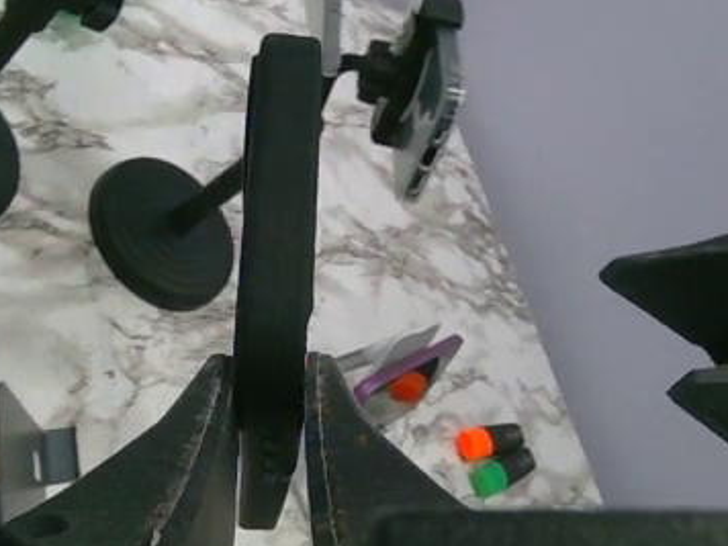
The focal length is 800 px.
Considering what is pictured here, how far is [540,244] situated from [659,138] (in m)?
0.177

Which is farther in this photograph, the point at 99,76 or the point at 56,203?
the point at 99,76

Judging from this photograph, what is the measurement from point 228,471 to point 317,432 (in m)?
0.018

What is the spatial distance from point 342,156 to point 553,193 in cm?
31.6

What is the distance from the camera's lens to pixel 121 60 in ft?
1.950

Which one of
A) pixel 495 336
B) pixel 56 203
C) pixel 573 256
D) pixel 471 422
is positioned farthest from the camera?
pixel 573 256

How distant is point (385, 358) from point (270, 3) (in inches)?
18.38

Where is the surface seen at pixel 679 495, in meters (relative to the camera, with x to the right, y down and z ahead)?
(0.329, 0.233, 0.855)

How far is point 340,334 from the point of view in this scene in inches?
25.77

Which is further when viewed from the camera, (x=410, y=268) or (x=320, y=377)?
(x=410, y=268)

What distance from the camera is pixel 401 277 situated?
764 mm

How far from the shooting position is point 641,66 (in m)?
0.927

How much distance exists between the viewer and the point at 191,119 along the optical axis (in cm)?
62.6

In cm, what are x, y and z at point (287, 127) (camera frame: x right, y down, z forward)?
(-1.3, -2.5, 13.8)

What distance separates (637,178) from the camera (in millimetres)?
917

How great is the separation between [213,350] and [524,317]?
0.486m

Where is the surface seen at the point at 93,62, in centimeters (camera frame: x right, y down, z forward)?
(-19.7, -15.3, 57.0)

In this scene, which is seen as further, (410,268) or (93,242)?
(410,268)

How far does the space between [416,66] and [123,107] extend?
0.258 m

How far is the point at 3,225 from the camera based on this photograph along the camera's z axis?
0.452 m

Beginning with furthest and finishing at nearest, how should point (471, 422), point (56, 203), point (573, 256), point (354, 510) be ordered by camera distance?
point (573, 256), point (471, 422), point (56, 203), point (354, 510)

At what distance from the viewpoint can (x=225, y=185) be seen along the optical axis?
0.499m

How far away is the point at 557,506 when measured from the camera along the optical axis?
2.623 ft
